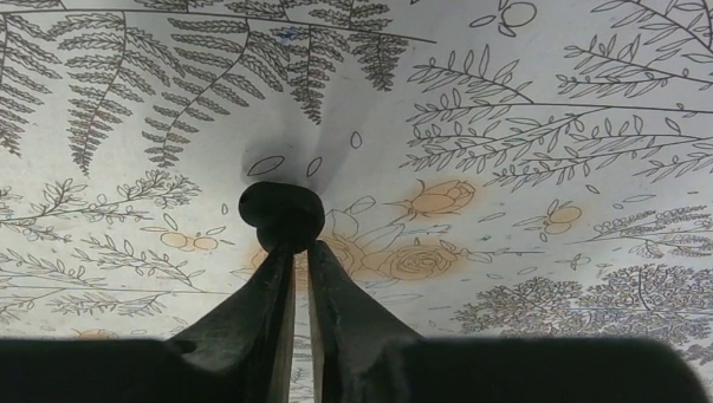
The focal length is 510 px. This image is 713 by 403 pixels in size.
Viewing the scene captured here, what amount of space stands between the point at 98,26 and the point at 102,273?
0.110 m

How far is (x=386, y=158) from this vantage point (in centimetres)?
14.3

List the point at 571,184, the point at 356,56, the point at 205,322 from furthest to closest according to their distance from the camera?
the point at 571,184, the point at 356,56, the point at 205,322

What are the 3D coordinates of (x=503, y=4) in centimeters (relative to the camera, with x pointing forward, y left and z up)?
(10.7, -3.0, 4.1)

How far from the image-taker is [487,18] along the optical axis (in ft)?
0.358

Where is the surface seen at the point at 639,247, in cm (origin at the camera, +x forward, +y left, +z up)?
(19.7, -10.2, -1.7)

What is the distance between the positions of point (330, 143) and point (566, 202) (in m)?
0.082

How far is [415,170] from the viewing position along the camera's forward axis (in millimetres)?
148

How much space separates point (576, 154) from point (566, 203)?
0.026 metres

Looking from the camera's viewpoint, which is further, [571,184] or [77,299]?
[77,299]

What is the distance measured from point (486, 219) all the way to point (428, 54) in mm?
74

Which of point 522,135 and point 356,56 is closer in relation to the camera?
point 356,56

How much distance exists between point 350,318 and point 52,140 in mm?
93

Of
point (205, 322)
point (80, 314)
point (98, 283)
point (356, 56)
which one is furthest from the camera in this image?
point (80, 314)

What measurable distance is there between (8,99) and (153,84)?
35 millimetres

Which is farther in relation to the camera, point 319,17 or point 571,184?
point 571,184

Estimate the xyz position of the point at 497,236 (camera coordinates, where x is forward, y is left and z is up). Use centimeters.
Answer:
(18.3, -4.8, -1.2)

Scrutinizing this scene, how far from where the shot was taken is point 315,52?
0.366 feet

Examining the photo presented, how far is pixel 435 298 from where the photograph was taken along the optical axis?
0.220 m

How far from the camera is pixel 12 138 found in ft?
0.402

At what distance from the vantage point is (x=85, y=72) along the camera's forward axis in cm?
10.9

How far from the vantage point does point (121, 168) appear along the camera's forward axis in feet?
0.445

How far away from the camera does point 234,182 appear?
0.145 m
